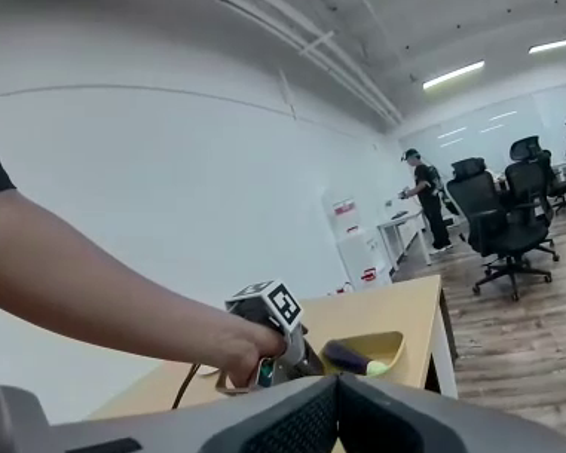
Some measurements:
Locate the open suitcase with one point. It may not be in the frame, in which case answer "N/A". N/A
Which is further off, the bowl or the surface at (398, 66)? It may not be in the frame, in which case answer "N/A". the surface at (398, 66)
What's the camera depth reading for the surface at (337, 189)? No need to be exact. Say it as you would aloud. one hundred ninety-six centimetres
